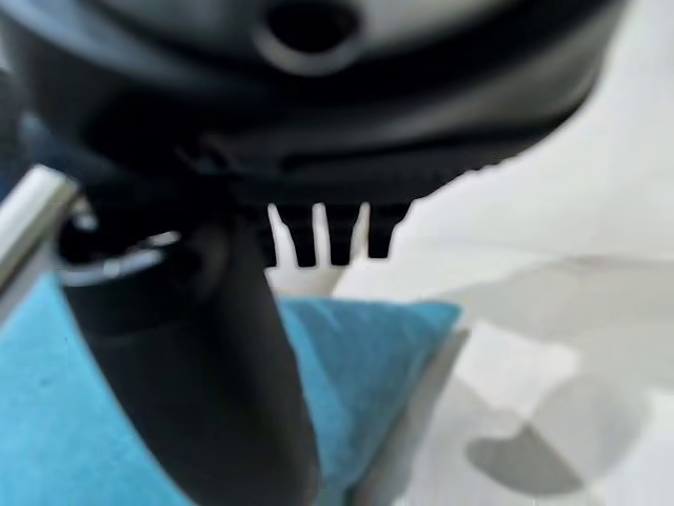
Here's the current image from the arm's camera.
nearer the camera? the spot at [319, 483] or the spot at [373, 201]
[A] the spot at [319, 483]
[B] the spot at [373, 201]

[B] the spot at [373, 201]

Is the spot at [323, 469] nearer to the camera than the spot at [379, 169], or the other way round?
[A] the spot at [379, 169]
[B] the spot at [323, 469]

[A] the spot at [379, 169]

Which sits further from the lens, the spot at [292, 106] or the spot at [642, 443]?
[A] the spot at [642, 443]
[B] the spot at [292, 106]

[A] the spot at [642, 443]

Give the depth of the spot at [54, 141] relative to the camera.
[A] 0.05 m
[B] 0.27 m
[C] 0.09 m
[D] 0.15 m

[A] 0.05 m

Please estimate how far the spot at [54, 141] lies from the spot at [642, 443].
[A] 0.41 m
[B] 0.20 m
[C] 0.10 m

[B] 0.20 m

